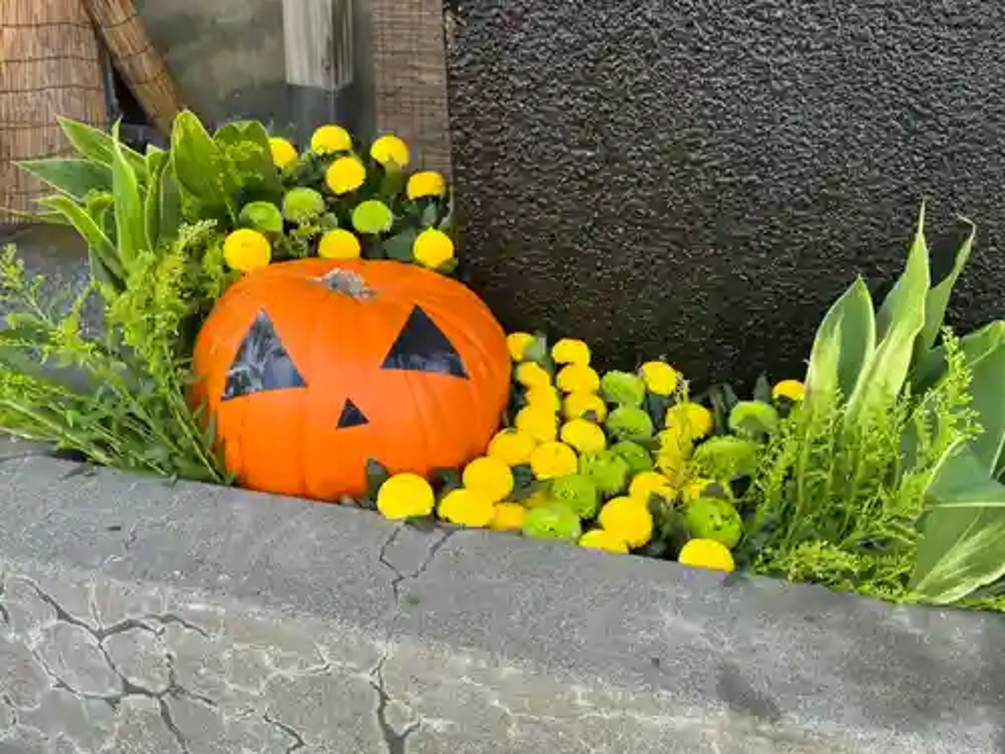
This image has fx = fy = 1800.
### Give your best guess for how wide the orange pumpkin at (348, 372) is.
A. 17cm B. 33cm C. 64cm D. 9cm
B

### Which has the larger depth value, the pointed green leaf at (71, 175) or the green pom-pom flower at (551, 523)?
A. the pointed green leaf B. the green pom-pom flower
A

### How long is the green pom-pom flower at (551, 523) in actual size?
A. 3cm B. 2cm C. 6cm
C

### open gripper how much for the pointed green leaf at (71, 175)?
A. 4cm B. 8cm
A

